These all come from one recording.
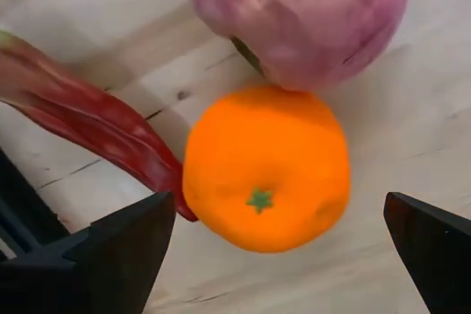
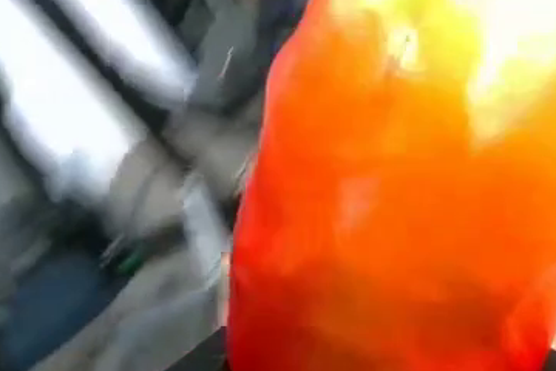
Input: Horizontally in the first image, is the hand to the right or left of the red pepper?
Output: right
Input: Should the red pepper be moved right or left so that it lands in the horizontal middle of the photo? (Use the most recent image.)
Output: left
